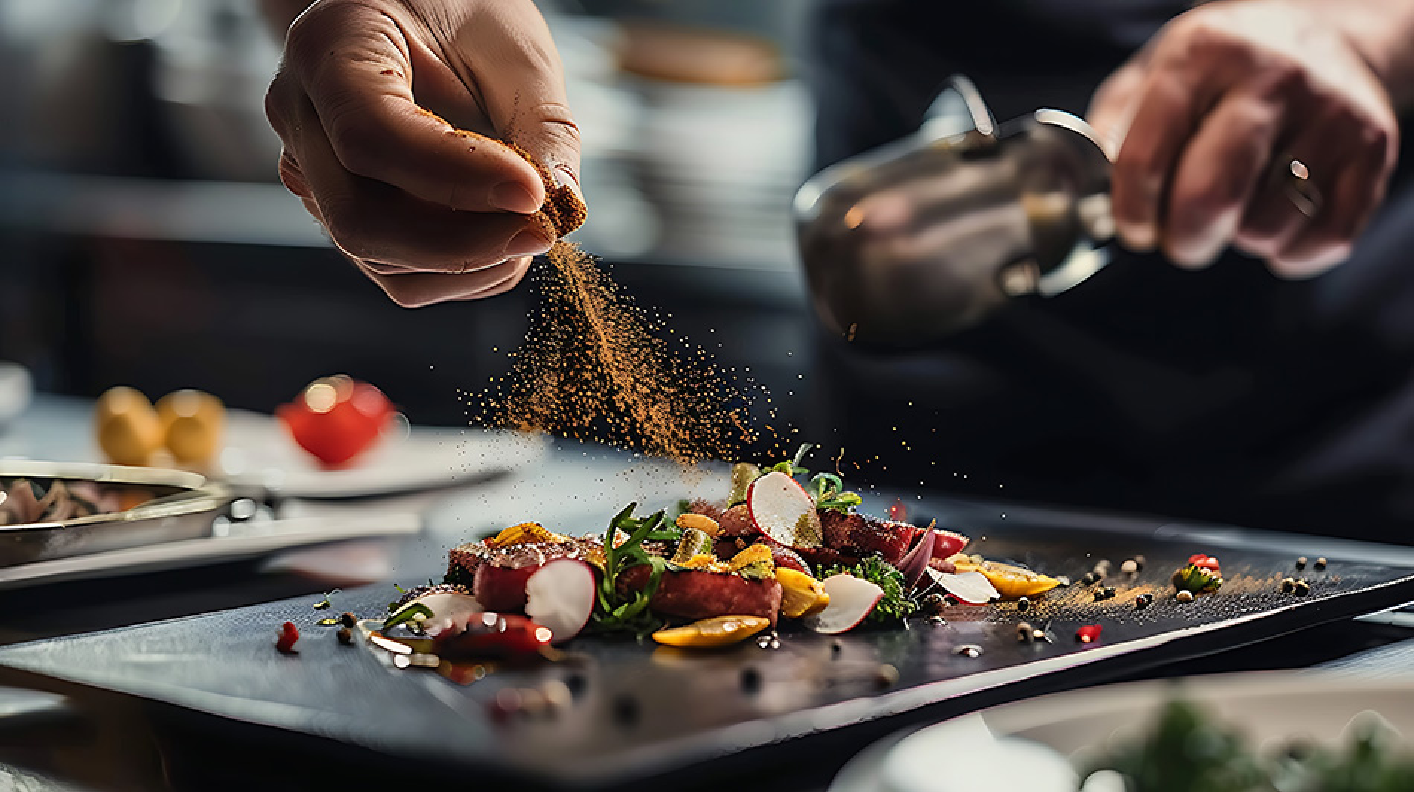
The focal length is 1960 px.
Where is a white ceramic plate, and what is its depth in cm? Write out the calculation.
Location: (371, 469)
Edge pixels: (210, 472), (544, 451)
Size in the image = √((544 − 210)² + (472 − 451)²) = 335 px
Actual size ≈ 16.6 cm
Distance = focal length × actual size / size in the image = 1960 × 16.6 / 335 = 97.1 cm
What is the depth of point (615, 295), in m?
0.73
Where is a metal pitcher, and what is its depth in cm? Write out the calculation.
Location: (953, 221)
Edge pixels: (807, 274), (1108, 164)
Size in the image = √((1108 − 807)² + (274 − 164)²) = 320 px
Actual size ≈ 12.1 cm
Distance = focal length × actual size / size in the image = 1960 × 12.1 / 320 = 74.1 cm
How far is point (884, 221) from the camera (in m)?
0.72
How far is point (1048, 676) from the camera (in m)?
0.60
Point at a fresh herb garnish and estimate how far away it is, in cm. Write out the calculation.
Location: (630, 559)
Edge pixels: (619, 630), (637, 505)
Size in the image = √((637 − 619)² + (630 − 505)²) = 126 px
Actual size ≈ 4.3 cm
Distance = focal length × actual size / size in the image = 1960 × 4.3 / 126 = 66.9 cm
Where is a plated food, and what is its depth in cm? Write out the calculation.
Location: (710, 570)
Edge pixels: (395, 606), (1050, 576)
Size in the image = √((1050 − 395)² + (606 − 576)²) = 656 px
Actual size ≈ 22.6 cm
Distance = focal length × actual size / size in the image = 1960 × 22.6 / 656 = 67.5 cm
